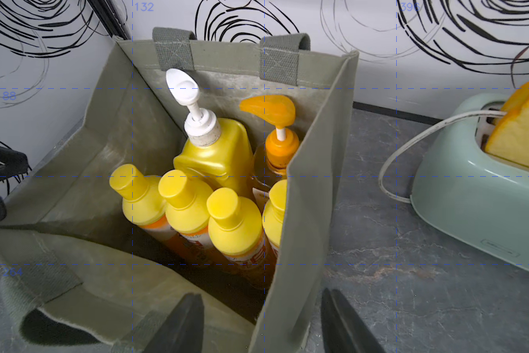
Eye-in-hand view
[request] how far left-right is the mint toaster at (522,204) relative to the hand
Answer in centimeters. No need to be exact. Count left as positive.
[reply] -28
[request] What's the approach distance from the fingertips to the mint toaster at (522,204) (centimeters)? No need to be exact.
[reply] 17
